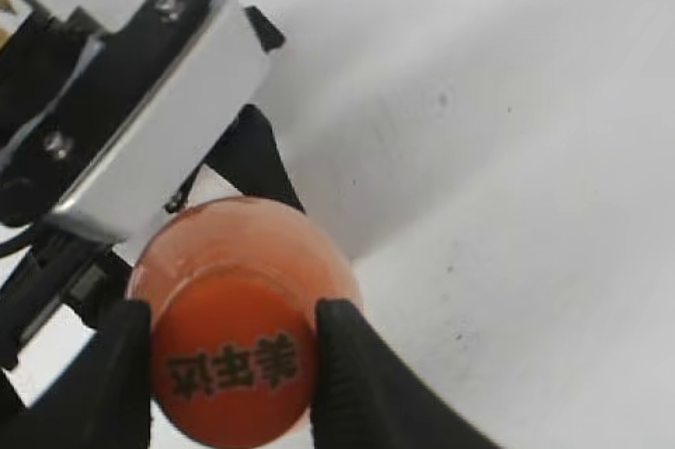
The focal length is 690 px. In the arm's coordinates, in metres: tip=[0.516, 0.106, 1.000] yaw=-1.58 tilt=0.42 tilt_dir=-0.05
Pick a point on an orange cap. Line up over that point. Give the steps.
Orange cap: pixel (232, 378)
Spot straight below the gripper: (235, 354)
Error right in the image ≈ -0.001 m
Error up in the image ≈ -0.003 m
Image right, in the arm's axes = (cos(yaw), sin(yaw)) = (cos(-1.58), sin(-1.58)) = (-0.009, -1.000)
Image up, in the arm's axes = (-sin(yaw), cos(yaw)) = (1.000, -0.009)
Move = error right * image right + error up * image up = -0.001 * (-0.009, -1.000) + (-0.003) * (1.000, -0.009) = (-0.003, 0.001) m
Goal = tip + move = (0.516, 0.106) + (-0.003, 0.001) = (0.513, 0.107) m
Distance to move = sqrt((-0.003)^2 + 0.001^2) = 0.003 m
Already lined up (within 0.02 m)? 0.003 < 0.02, so yes
